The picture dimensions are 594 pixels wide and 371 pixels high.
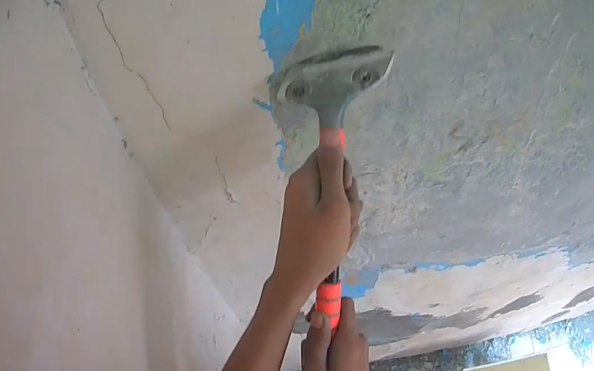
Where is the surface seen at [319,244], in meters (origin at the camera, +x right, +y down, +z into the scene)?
(0.018, 0.045, 0.271)

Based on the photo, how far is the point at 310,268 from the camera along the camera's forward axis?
0.894 ft

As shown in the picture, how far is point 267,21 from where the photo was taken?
276mm

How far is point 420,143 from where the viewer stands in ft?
1.302

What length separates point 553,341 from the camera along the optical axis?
137.1 cm

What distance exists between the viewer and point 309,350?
1.009 feet

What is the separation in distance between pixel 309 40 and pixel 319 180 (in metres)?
0.124

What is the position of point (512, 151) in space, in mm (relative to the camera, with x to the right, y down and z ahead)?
(287, -54, 408)

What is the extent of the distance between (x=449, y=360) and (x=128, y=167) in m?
1.571

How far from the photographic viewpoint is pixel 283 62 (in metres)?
0.310

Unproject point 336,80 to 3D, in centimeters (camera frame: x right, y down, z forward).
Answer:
(3.4, -9.0, 29.1)

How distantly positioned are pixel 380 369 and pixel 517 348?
0.748m

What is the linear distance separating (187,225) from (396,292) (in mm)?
491

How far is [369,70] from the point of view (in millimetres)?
282

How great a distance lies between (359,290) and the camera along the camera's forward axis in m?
0.726

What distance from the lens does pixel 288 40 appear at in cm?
29.2
